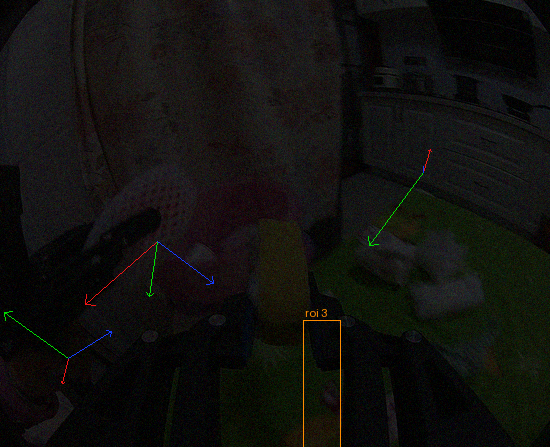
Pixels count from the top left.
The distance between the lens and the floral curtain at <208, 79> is 382 mm.
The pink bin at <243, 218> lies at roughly 441 mm from the camera.
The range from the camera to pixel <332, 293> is 255 mm.
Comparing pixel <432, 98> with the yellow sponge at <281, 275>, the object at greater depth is pixel <432, 98>.
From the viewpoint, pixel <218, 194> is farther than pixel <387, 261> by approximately 187 mm.
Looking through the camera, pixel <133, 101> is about 303 mm away.
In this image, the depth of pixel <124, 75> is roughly 271 mm.
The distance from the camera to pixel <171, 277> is 227 mm.
